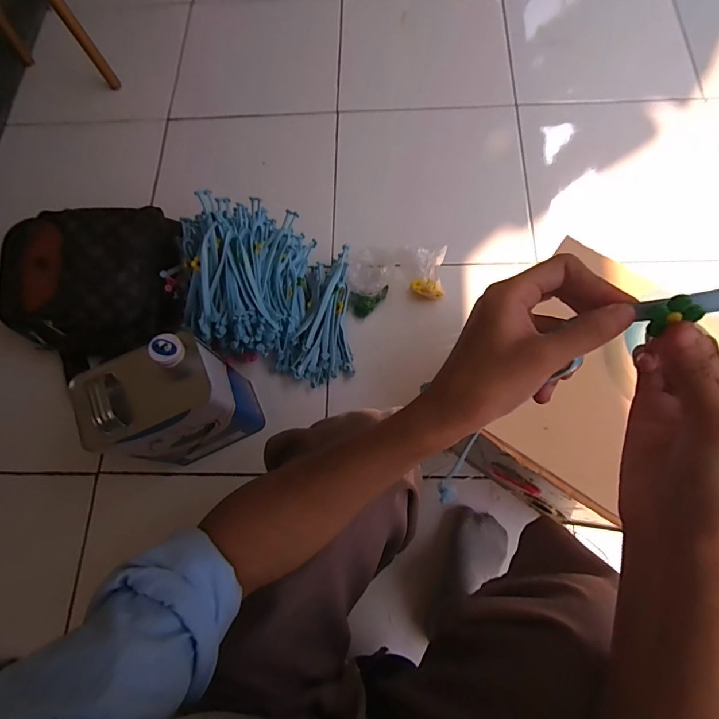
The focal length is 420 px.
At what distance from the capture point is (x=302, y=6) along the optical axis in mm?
1035

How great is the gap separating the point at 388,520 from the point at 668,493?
0.18 metres

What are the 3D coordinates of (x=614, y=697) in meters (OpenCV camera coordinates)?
(0.143, 0.189, 0.235)

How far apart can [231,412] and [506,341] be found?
1.496ft

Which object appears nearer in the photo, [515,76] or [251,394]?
[251,394]

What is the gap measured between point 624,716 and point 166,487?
69.3 cm

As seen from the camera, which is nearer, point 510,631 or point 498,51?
point 510,631

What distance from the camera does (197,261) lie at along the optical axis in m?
0.64

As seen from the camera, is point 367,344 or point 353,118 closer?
point 367,344

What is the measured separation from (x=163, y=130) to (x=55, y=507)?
86.3cm

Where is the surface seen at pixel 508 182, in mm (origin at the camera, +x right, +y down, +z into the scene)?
(304, -362, 858)

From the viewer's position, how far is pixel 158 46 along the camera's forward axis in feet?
3.27

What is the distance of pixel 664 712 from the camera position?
0.21 m

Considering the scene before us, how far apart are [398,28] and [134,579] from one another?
1.20m

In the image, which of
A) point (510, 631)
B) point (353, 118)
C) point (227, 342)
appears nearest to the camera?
point (510, 631)

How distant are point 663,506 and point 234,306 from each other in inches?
22.50

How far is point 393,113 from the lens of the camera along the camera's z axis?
3.046ft

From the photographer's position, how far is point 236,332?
66.4 centimetres

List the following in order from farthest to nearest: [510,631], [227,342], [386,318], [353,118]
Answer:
[353,118]
[386,318]
[227,342]
[510,631]

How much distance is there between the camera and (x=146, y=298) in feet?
2.33

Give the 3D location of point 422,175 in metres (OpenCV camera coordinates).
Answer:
(0.133, -0.388, 0.886)

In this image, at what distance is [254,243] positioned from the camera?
2.234ft

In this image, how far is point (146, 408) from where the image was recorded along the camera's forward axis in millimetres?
511
